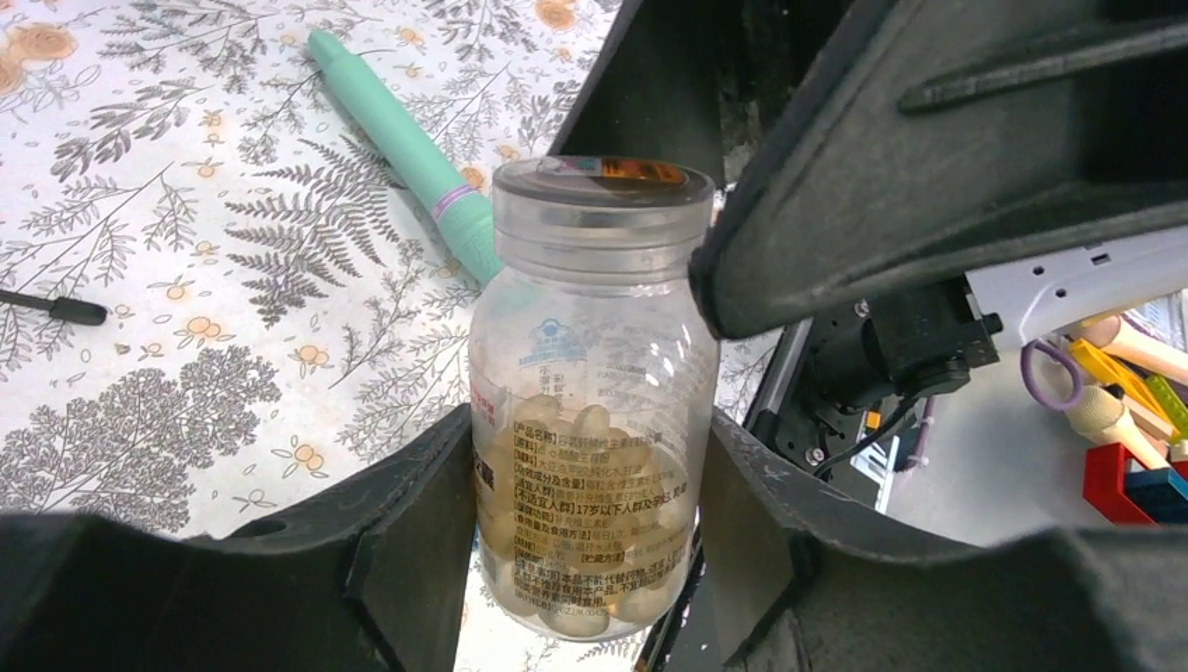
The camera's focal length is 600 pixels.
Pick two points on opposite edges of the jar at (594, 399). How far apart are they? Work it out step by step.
Actual size ≈ 4.5 cm
Endpoints: (472, 399), (712, 399)
Apparent size = 712 - 472 = 240 px
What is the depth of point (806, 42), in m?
0.145
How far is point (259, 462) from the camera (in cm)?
32.6
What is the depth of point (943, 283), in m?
0.401
